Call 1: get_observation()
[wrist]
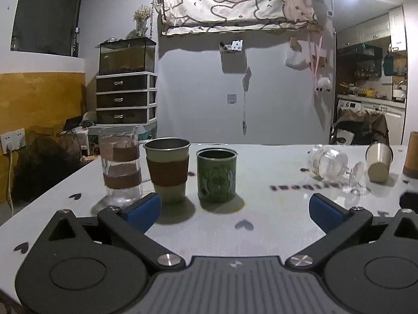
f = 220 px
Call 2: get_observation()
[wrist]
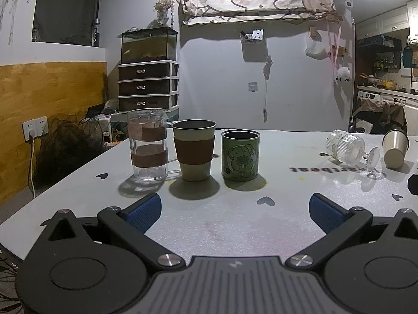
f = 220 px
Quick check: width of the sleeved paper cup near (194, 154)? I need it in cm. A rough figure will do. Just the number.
7
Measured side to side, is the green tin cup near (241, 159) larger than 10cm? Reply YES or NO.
NO
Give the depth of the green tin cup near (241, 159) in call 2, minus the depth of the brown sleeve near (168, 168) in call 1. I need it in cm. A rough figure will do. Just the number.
6
